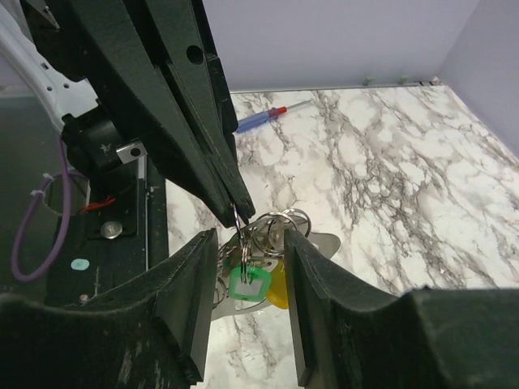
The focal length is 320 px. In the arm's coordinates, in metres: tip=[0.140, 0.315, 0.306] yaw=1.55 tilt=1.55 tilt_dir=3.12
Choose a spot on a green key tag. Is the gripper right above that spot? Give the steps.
Green key tag: pixel (253, 291)
Spot straight below the gripper: (248, 242)
Offset right in the image ≈ 0.004 m
Offset up in the image ≈ -0.016 m
Image right, in the arm's axes = (cos(yaw), sin(yaw)) = (cos(1.55), sin(1.55)) = (0.021, 1.000)
Image up, in the arm's axes = (-sin(yaw), cos(yaw)) = (-1.000, 0.021)
Move = offset right × image right + offset up × image up = 0.004 × (0.021, 1.000) + (-0.016) × (-1.000, 0.021) = (0.016, 0.004) m
New position = tip + move = (0.140, 0.315) + (0.016, 0.004) = (0.156, 0.319) m
Length of the move = √(0.016² + 0.004²) = 0.016 m
Lined up (within 0.02 m)? 0.016 < 0.02, so yes
